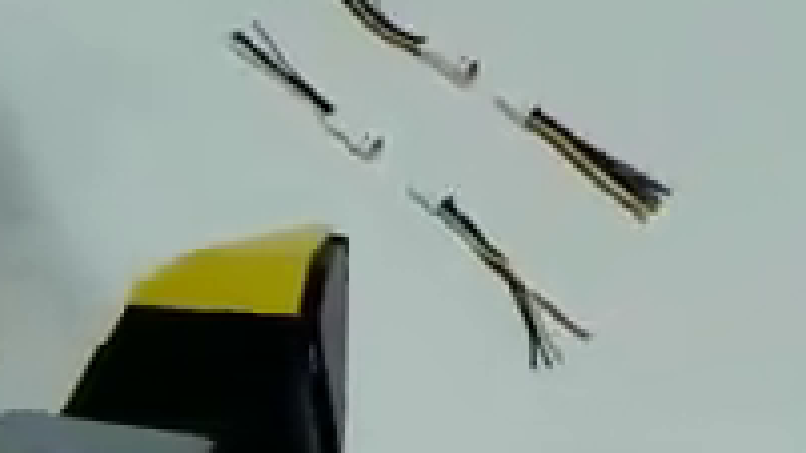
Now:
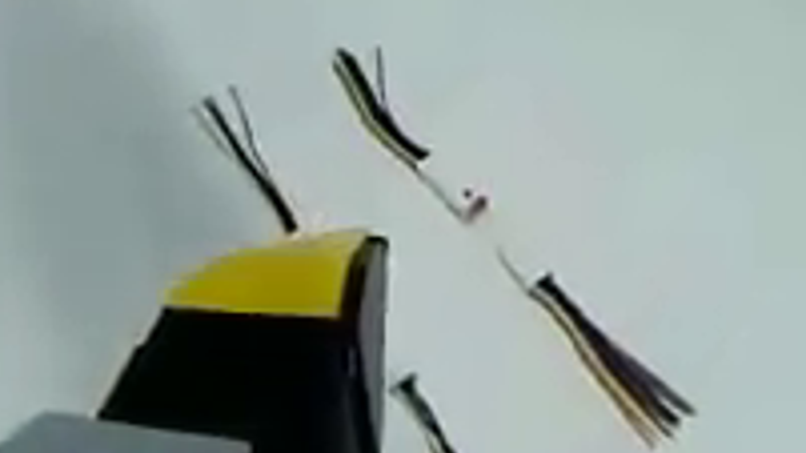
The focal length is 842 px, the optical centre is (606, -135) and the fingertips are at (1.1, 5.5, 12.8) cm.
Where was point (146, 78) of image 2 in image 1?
[178, 23]
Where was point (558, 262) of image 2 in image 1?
[543, 102]
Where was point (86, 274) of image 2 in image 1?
[160, 180]
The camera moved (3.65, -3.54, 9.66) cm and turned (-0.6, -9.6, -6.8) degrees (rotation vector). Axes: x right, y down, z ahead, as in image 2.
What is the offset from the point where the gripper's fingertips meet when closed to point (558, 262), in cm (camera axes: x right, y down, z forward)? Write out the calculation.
Match in image 1: (543, 102)
Lens distortion: too large to triangulate
Depth by eye ≈ 26.0 cm
Right of the camera ≈ -1.6 cm
Down from the camera ≈ 13.3 cm
Offset = (right, down, depth) - fingertips = (-1.6, 13.3, 26.0) - (1.1, 5.5, 12.8) = (-2.7, 7.8, 13.2) cm
Between the fingers? no
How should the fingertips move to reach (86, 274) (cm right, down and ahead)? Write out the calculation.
Match in image 1: (160, 180)
Lens distortion: too large to triangulate
Depth by eye ≈ 22.7 cm
Right of the camera ≈ -18.2 cm
Down from the camera ≈ 14.3 cm
Offset = (right, down, depth) - fingertips = (-18.2, 14.3, 22.7) - (1.1, 5.5, 12.8) = (-19.3, 8.8, 9.9) cm
Between the fingers? no
